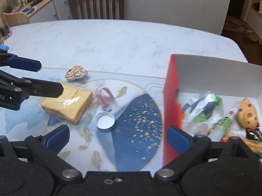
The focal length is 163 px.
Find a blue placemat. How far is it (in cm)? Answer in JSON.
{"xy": [135, 132], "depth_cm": 31.1}
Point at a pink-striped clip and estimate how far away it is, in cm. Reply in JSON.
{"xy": [103, 99], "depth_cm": 32.6}
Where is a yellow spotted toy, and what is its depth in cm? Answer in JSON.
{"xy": [246, 115], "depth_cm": 25.2}
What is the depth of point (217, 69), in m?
0.294
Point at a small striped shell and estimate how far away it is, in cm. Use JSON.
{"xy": [76, 72], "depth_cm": 39.0}
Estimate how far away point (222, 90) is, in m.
0.335
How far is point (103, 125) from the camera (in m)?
0.316
